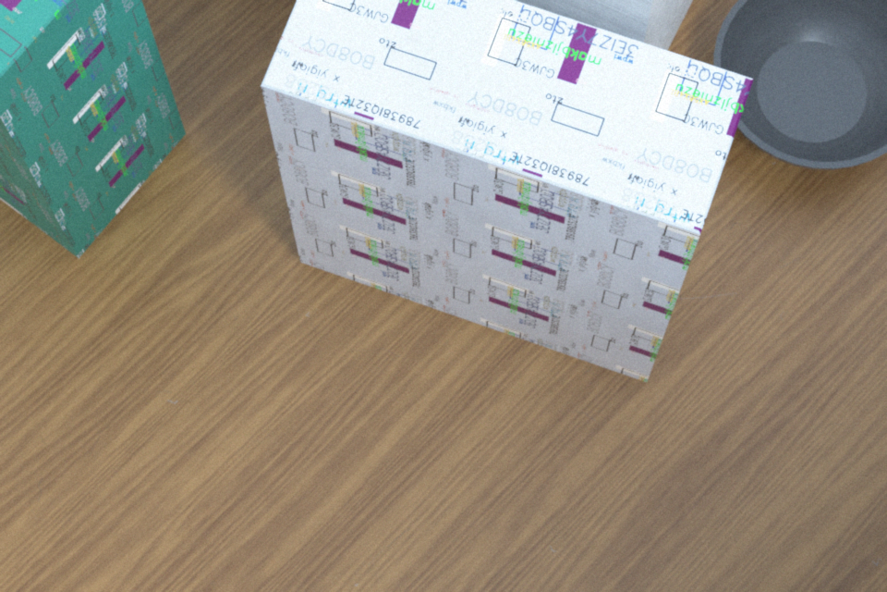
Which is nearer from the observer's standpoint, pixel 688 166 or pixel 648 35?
pixel 688 166

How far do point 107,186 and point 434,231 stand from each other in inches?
6.46

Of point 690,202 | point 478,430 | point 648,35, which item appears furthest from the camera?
point 478,430

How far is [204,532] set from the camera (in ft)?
2.826

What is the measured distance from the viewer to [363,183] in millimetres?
767

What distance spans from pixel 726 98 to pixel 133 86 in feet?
0.839

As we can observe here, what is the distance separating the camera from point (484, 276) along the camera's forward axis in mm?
820

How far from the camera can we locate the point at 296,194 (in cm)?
80.9

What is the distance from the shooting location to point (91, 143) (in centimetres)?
82.9

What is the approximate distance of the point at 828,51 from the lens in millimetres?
921

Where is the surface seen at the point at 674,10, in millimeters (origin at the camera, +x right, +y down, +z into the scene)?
(99, -122, 876)

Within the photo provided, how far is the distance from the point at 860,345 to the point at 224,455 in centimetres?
27.8

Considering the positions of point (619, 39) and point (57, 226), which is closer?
point (619, 39)

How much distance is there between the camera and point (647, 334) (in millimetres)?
816

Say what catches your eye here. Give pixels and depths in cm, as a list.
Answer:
- box (501,165): 69.9 cm

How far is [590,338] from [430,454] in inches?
3.42

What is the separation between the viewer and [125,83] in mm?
819

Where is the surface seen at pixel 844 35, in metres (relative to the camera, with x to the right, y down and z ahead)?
(0.181, -0.117, 0.920)
